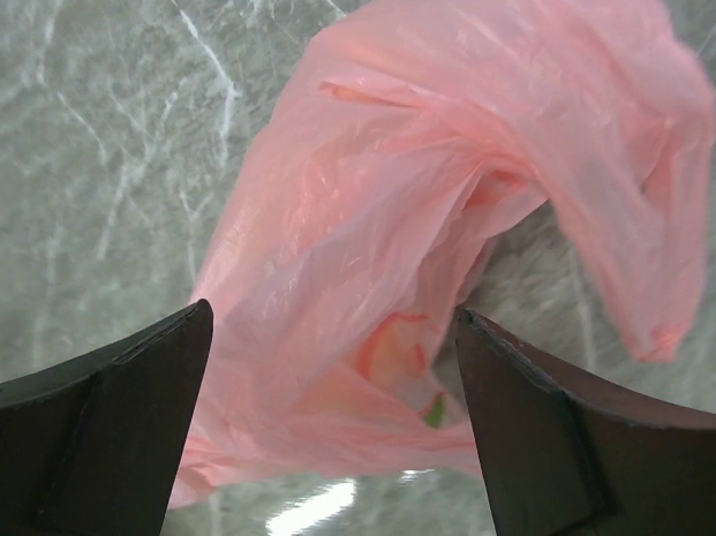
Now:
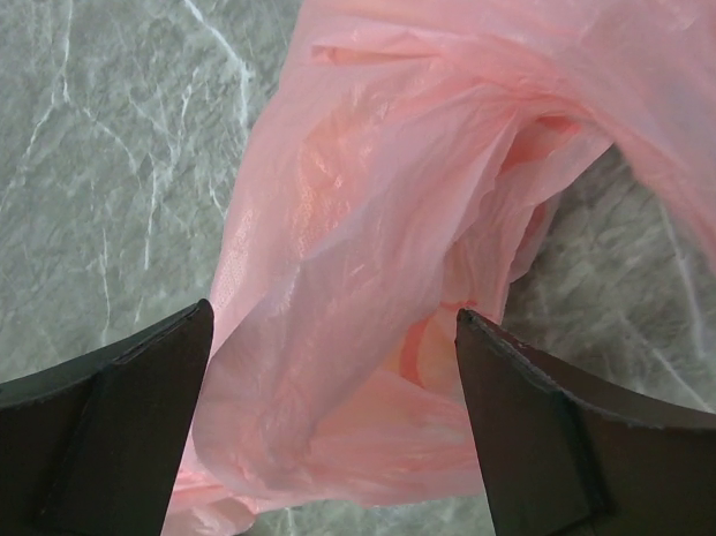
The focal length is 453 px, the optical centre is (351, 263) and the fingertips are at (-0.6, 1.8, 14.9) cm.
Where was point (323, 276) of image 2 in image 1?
[325, 262]
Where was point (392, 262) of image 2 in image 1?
[380, 260]
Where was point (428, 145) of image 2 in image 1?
[414, 176]
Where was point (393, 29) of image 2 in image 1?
[395, 82]
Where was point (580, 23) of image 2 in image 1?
[536, 107]
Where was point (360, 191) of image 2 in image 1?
[353, 204]
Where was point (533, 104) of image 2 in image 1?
[494, 159]
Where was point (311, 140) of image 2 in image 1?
[317, 156]
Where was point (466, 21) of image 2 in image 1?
[454, 87]
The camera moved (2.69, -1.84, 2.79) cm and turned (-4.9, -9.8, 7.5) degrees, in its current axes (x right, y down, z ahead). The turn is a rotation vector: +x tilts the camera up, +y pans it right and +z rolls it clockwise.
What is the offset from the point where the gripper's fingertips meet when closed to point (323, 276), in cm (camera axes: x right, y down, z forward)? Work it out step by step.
Match in image 1: (325, 262)
Lens distortion: small
With the camera's turn undone = (325, 262) rotated by (4.9, 9.8, -7.5) degrees = (400, 221)
Parallax in x = 400 − 323 = 77 px
Pixels from centre = 400 − 351 = 49 px
Depth = (focal length × move right − pixels from centre × move ahead) / parallax = (453 × 2.69 − 49 × 2.79) / 77 = (1218.57 − 136.71) / 77 = 1081.86 / 77 = 14.1 cm
Right of the camera = (x − centre x) × depth / focal length = (323 − 351) × 14.1 / 453 = -0.9 cm
Down from the camera = (y − centre y) × depth / focal length = (276 − 263) × 14.1 / 453 = 0.4 cm
Offset = (right, down, depth) − fingertips = (-0.9, 0.4, 14.1) − (-0.6, 1.8, 14.9) = (-0.3, -1.4, -0.8) cm
If I closed now, would that point be between the fingertips? maybe
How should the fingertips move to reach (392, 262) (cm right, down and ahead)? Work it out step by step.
Match in image 1: (380, 260)
Lens distortion: small
With the camera's turn undone = (380, 260) rotated by (4.9, 9.8, -7.5) degrees = (456, 212)
Parallax in x = 456 − 392 = 64 px
Pixels from centre = 456 − 351 = 105 px
Depth = (focal length × move right − pixels from centre × move ahead) / parallax = (453 × 2.69 − 105 × 2.79) / 64 = (1218.57 − 292.95) / 64 = 925.62 / 64 = 14.5 cm
Right of the camera = (x − centre x) × depth / focal length = (392 − 351) × 14.5 / 453 = 1.3 cm
Down from the camera = (y − centre y) × depth / focal length = (262 − 263) × 14.5 / 453 = 0.0 cm
Offset = (right, down, depth) − fingertips = (1.3, 0.0, 14.5) − (-0.6, 1.8, 14.9) = (1.9, -1.8, -0.4) cm
If I closed now, would that point be between the fingertips? maybe
